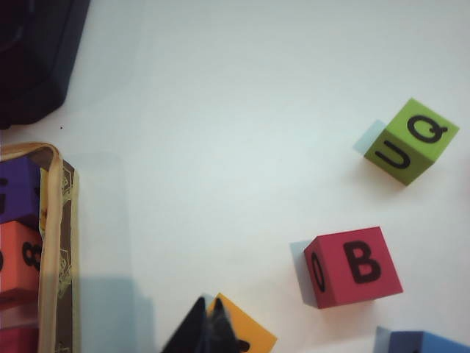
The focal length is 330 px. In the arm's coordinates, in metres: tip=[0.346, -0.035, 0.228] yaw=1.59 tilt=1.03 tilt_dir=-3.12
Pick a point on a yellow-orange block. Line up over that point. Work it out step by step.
Yellow-orange block: at (257, 340)
Going straight down, the gripper lands at: (227, 350)
Gap right in the image ≈ 0.021 m
Gap up in the image ≈ 0.004 m
Image right, in the arm's axes = (cos(yaw), sin(yaw)) = (cos(1.59), sin(1.59)) = (-0.019, 1.000)
Image up, in the arm's axes = (-sin(yaw), cos(yaw)) = (-1.000, -0.019)
Move = gap right × image right + gap up × image up = 0.021 × (-0.019, 1.000) + 0.004 × (-1.000, -0.019) = (-0.004, 0.021) m
New position = tip + move = (0.346, -0.035) + (-0.004, 0.021) = (0.342, -0.014) m
Length of the move = √((-0.004)² + 0.021²) = 0.021 m
Lined up to begin with (within 0.02 m)? 0.021 ≥ 0.02, so no
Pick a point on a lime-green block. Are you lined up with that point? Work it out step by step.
Lime-green block: at (389, 154)
Going straight down, the gripper lands at: (227, 350)
Gap right in the image ≈ 0.148 m
Gap up in the image ≈ 0.166 m
Image right, in the arm's axes = (cos(yaw), sin(yaw)) = (cos(1.59), sin(1.59)) = (-0.019, 1.000)
Image up, in the arm's axes = (-sin(yaw), cos(yaw)) = (-1.000, -0.019)
Move = gap right × image right + gap up × image up = 0.148 × (-0.019, 1.000) + 0.166 × (-1.000, -0.019) = (-0.169, 0.145) m
New position = tip + move = (0.346, -0.035) + (-0.169, 0.145) = (0.177, 0.110) m
Length of the move = √((-0.169)² + 0.145²) = 0.223 m
Lined up (within 0.02 m)? 0.223 ≥ 0.02, so no
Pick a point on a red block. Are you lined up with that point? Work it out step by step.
Red block: at (20, 340)
Going straight down, the gripper lands at: (227, 350)
Gap right in the image ≈ -0.132 m
Gap up in the image ≈ 0.001 m
Image right, in the arm's axes = (cos(yaw), sin(yaw)) = (cos(1.59), sin(1.59)) = (-0.019, 1.000)
Image up, in the arm's axes = (-sin(yaw), cos(yaw)) = (-1.000, -0.019)
Move = gap right × image right + gap up × image up = -0.132 × (-0.019, 1.000) + 0.001 × (-1.000, -0.019) = (0.002, -0.132) m
New position = tip + move = (0.346, -0.035) + (0.002, -0.132) = (0.348, -0.167) m
Length of the move = √(0.002² + (-0.132)²) = 0.132 m
Lined up (within 0.02 m)? 0.132 ≥ 0.02, so no
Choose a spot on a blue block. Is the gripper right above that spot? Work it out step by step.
Blue block: at (404, 341)
Going straight down, the gripper lands at: (227, 350)
Gap right in the image ≈ 0.130 m
Gap up in the image ≈ 0.008 m
Image right, in the arm's axes = (cos(yaw), sin(yaw)) = (cos(1.59), sin(1.59)) = (-0.019, 1.000)
Image up, in the arm's axes = (-sin(yaw), cos(yaw)) = (-1.000, -0.019)
Move = gap right × image right + gap up × image up = 0.130 × (-0.019, 1.000) + 0.008 × (-1.000, -0.019) = (-0.010, 0.130) m
New position = tip + move = (0.346, -0.035) + (-0.010, 0.130) = (0.336, 0.095) m
Length of the move = √((-0.010)² + 0.130²) = 0.130 m
Lined up (within 0.02 m)? 0.130 ≥ 0.02, so no
